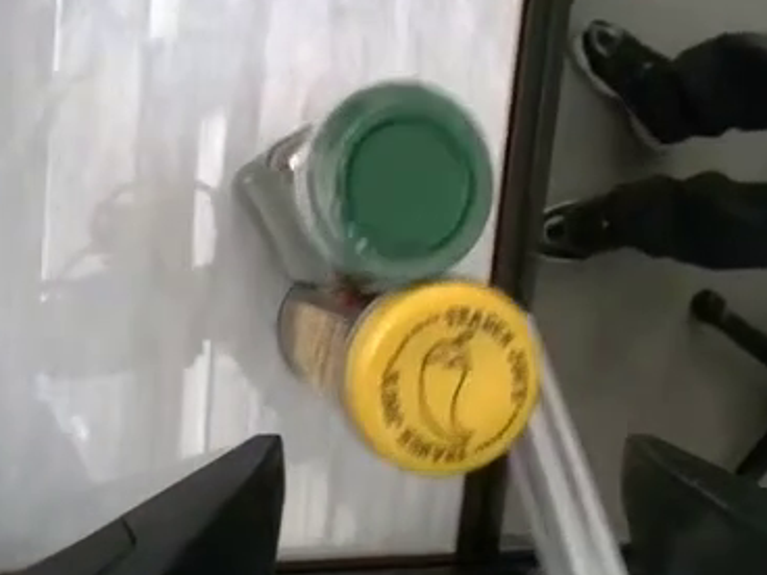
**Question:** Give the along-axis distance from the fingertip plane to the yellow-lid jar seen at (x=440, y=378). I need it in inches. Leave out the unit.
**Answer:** 2.4

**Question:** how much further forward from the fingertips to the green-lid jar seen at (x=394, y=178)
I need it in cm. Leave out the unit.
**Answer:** 6.7

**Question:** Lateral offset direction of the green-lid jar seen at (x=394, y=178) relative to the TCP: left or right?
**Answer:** left

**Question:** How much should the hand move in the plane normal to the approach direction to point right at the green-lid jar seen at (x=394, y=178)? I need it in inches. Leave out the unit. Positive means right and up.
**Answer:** -0.4, 1.6

